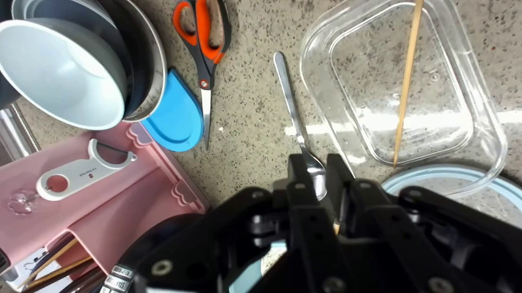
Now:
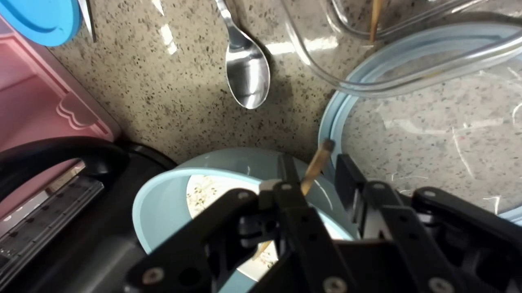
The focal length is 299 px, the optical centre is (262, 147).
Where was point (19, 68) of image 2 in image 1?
[151, 163]
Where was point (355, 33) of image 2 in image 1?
[383, 162]
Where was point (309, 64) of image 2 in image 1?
hidden
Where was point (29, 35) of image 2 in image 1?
[164, 143]
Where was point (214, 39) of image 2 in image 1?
hidden
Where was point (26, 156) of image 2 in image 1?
[171, 228]
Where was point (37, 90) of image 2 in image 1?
[160, 178]
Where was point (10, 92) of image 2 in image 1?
[146, 180]
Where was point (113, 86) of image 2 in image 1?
[212, 177]
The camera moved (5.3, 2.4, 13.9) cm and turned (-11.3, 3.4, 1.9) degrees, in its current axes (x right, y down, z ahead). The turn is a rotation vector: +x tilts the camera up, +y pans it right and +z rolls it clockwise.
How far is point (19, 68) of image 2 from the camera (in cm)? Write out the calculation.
Match in image 1: (151, 163)
Lens distortion: small
With the camera's turn undone = (151, 163) rotated by (11.3, -3.4, -1.9) degrees = (129, 107)
Shift in x = 129 - 19 = 110 px
Pixels from centre = 129 - 262 = -133 px
Depth = (focal length × move right - pixels from centre × move ahead) / shift = (299 × 5.3 - (-133) × 13.9) / 110 = (1584.7 - (-1848.7)) / 110 = 3433.4 / 110 = 31.2 cm
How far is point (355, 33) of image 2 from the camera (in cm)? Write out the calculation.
Match in image 1: (383, 162)
Lens distortion: small
With the camera's turn undone = (383, 162) rotated by (11.3, -3.4, -1.9) degrees = (363, 99)
Shift in y = 99 - 33 = 66 px
Pixels from centre = 99 - 147 = -48 px
Depth = (focal length × move down - pixels from centre × move ahead) / shift = (299 × 2.4 - (-48) × 13.9) / 66 = (717.6 - (-667.2)) / 66 = 1384.8 / 66 = 21.0 cm
